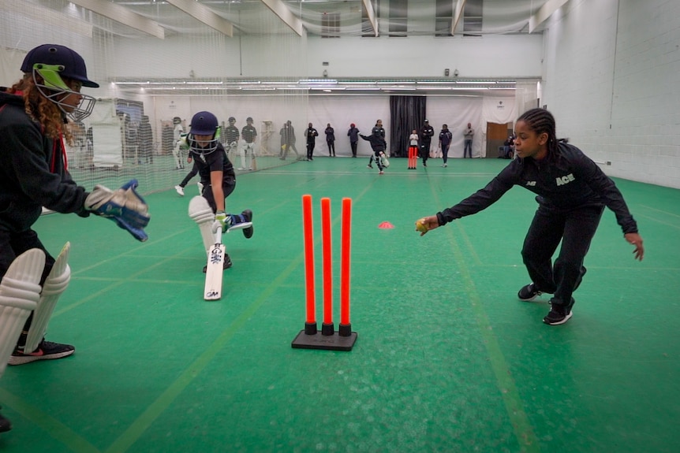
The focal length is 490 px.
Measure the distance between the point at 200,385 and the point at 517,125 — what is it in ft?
9.15

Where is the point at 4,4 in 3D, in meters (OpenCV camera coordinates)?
(-5.39, -3.58, 7.80)

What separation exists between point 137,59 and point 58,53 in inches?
429

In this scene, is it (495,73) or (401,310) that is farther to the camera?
(495,73)

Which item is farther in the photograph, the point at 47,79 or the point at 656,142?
the point at 656,142

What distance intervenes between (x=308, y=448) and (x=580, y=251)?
2523mm

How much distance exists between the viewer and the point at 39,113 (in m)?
2.58

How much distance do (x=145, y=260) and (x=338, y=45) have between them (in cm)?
2371

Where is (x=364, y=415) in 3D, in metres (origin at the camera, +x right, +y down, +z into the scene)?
(0.13, 1.02, 2.62)

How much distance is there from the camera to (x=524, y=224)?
8.05 meters

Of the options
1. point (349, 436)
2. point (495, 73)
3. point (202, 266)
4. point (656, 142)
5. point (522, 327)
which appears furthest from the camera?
point (495, 73)

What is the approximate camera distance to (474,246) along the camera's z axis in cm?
652

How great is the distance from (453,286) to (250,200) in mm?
7000

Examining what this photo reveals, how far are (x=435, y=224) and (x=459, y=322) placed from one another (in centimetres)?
95

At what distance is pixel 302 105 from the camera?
75.3ft

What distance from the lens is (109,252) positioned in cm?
631

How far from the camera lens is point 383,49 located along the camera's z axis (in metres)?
26.7

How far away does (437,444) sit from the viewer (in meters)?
2.38

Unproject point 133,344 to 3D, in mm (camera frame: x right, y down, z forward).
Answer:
(-1502, 861, 3535)

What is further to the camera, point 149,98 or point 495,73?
point 495,73

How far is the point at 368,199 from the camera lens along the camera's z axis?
436 inches

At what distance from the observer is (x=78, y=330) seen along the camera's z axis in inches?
149

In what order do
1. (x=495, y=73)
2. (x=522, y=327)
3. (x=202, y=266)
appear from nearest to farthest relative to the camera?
(x=522, y=327), (x=202, y=266), (x=495, y=73)
